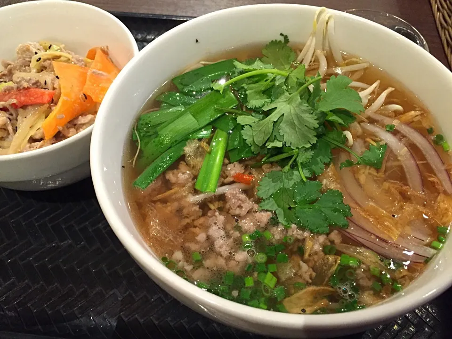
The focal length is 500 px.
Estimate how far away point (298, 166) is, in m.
0.24
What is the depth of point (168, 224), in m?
0.25
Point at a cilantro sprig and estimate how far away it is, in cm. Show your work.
Pixel: (302, 202)
Edge pixels: (259, 184), (348, 223)
Size in the image = sqrt((348 - 259)^2 + (223 - 184)^2) = 97 px
True size: about 4.6 cm
Depth = focal length * true size / size in the image = 500 * 4.6 / 97 = 23.7 cm
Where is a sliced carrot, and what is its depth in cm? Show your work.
Pixel: (68, 98)
Edge pixels: (52, 136), (78, 66)
Size in the image = sqrt((78 - 52)^2 + (136 - 66)^2) = 75 px
True size: about 4.2 cm
Depth = focal length * true size / size in the image = 500 * 4.2 / 75 = 28.0 cm
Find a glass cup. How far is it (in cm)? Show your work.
Pixel: (392, 25)
Edge pixels: (347, 10), (428, 46)
Size in the image = sqrt((428 - 347)^2 + (46 - 10)^2) = 89 px
True size: about 5.9 cm
Depth = focal length * true size / size in the image = 500 * 5.9 / 89 = 33.1 cm
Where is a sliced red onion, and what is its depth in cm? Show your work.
Pixel: (386, 248)
Edge pixels: (341, 230), (423, 262)
Size in the image = sqrt((423 - 341)^2 + (262 - 230)^2) = 88 px
True size: about 4.1 cm
Depth = focal length * true size / size in the image = 500 * 4.1 / 88 = 23.3 cm
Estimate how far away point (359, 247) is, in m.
0.24
